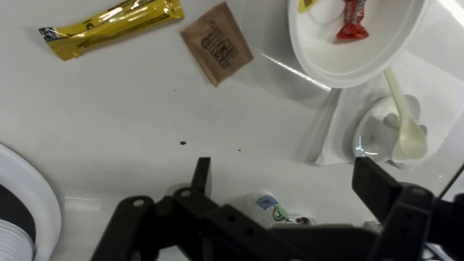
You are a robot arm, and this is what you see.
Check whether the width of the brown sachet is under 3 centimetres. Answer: No
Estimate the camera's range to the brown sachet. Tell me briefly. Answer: 25 centimetres from the camera.
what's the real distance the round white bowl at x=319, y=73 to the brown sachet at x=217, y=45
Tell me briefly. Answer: Approximately 10 centimetres.
